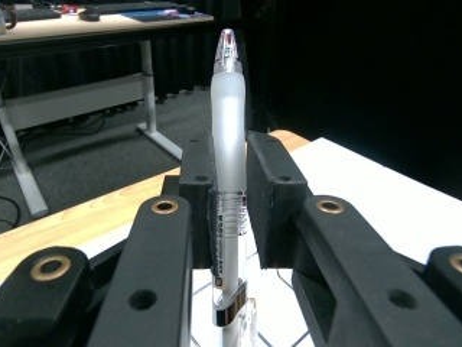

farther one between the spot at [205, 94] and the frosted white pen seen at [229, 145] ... the spot at [205, 94]
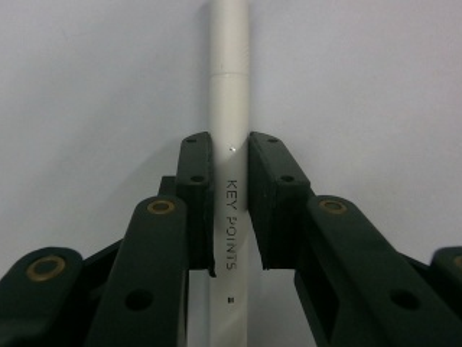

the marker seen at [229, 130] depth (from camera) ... 9.2 cm
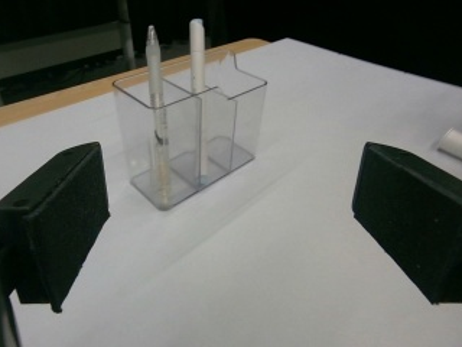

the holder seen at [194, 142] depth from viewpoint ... 25.7 cm
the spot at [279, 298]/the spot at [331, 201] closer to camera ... the spot at [279, 298]
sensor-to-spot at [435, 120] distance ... 43.6 cm
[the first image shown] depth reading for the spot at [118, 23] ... 112.6 cm
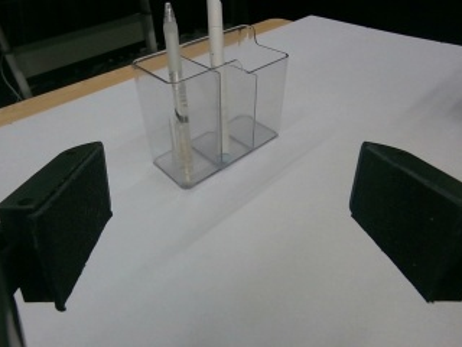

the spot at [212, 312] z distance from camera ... 19.5 cm
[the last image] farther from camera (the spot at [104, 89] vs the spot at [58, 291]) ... the spot at [104, 89]
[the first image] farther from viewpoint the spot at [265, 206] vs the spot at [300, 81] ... the spot at [300, 81]
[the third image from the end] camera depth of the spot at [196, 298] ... 10.5 cm
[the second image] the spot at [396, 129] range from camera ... 11.1 cm
